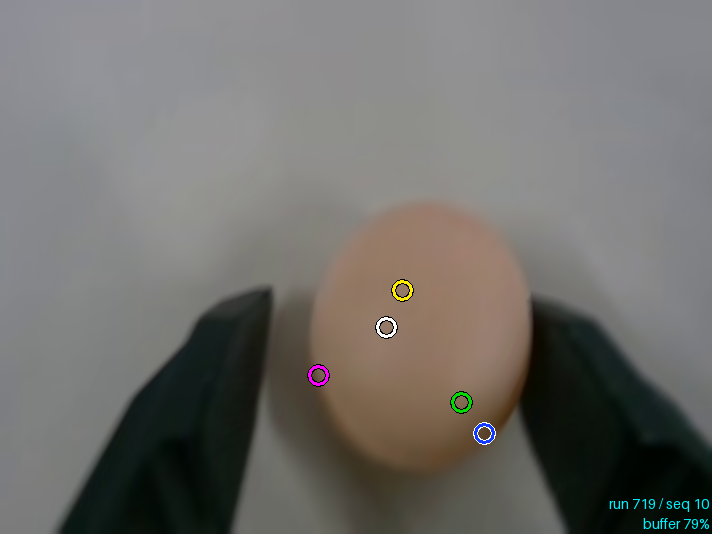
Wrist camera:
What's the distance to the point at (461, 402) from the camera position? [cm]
7.3
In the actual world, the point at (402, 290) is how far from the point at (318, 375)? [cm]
2.2
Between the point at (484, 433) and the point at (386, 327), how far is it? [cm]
2.4
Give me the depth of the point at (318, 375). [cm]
8.2
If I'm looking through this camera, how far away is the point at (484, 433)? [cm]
7.4
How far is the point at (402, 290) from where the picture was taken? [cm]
7.9
